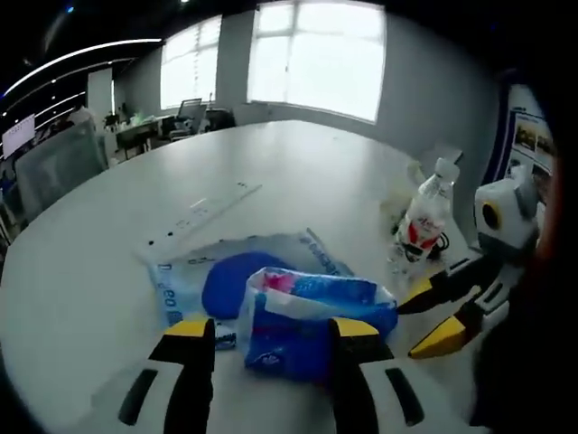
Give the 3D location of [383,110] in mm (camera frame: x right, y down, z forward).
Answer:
(991, -1157, 1443)

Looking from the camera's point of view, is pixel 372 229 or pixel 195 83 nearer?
pixel 372 229

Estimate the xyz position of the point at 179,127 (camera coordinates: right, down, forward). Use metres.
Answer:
(-1.284, -1.246, 1.881)

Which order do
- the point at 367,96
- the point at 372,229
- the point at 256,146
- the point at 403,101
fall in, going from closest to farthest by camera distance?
the point at 372,229 → the point at 256,146 → the point at 403,101 → the point at 367,96

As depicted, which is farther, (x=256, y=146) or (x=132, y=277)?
(x=256, y=146)

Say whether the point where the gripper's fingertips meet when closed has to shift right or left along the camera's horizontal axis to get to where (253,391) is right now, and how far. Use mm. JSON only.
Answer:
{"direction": "left", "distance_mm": 23}

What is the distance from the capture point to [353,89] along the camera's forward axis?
1.508 metres

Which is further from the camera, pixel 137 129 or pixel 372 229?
pixel 137 129

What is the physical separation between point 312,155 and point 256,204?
0.321 metres

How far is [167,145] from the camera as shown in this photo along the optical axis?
0.667 m

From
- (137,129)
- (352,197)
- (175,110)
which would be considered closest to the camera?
(352,197)

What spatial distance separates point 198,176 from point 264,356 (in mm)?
407

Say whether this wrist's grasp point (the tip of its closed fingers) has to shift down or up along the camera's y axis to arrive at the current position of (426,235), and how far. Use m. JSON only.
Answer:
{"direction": "up", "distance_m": 0.041}

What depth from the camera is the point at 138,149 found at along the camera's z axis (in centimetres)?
189.3

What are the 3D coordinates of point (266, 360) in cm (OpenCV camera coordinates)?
(-1.3, 10.4, 12.5)

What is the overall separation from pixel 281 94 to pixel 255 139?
177.5cm

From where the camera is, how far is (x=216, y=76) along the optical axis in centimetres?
200.3

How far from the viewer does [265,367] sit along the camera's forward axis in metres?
0.124

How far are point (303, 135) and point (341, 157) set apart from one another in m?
0.294

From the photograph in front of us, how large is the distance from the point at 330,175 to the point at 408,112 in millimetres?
1712

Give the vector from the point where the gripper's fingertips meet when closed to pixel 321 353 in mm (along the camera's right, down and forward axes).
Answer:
(33, 48, 2)

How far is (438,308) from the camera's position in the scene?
0.178 metres

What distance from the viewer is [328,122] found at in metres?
1.820

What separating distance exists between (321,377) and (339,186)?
36.6 cm

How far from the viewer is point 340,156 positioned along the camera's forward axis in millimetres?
584

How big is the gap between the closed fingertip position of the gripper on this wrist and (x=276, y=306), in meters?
0.011

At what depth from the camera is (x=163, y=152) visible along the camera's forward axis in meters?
0.590
